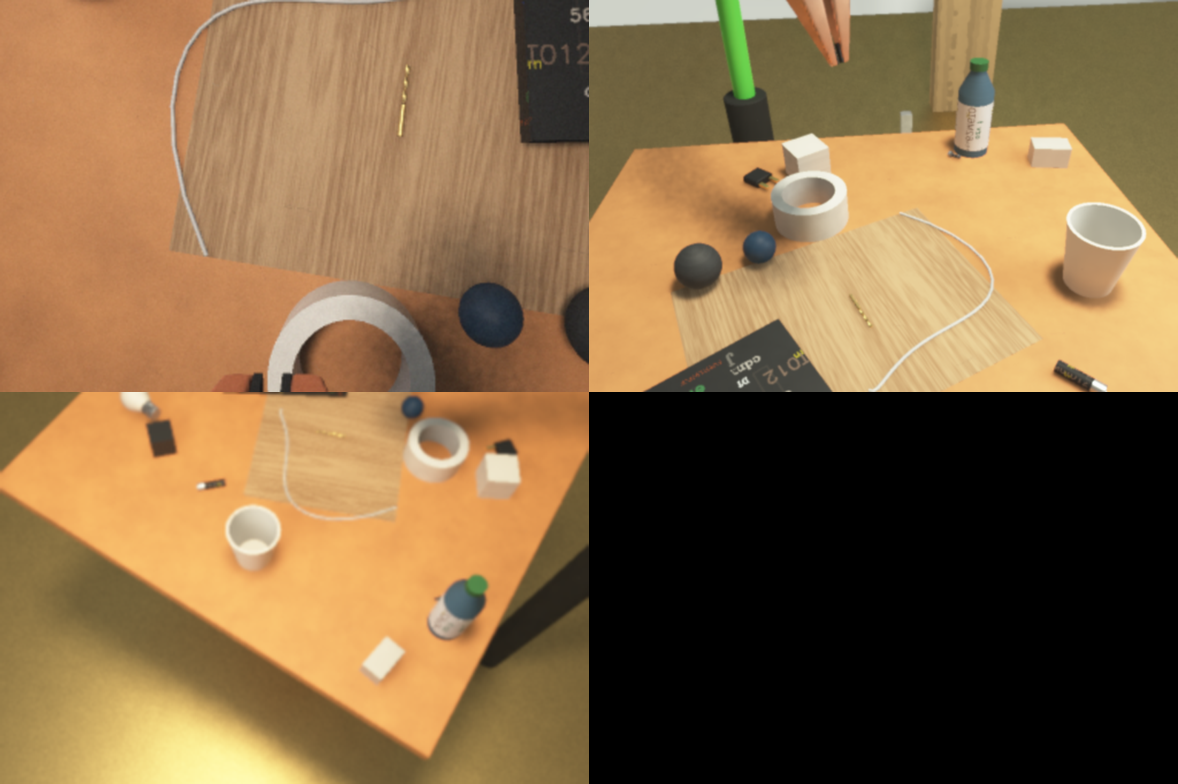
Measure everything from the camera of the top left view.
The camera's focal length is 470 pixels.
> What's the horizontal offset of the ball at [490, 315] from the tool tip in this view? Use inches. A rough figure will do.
right: 5
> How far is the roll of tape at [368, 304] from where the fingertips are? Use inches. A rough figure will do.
8
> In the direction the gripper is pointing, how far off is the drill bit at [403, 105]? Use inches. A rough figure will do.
11
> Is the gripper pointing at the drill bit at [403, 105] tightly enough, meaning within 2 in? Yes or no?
No
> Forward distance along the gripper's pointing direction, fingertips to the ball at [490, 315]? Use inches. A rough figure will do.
7
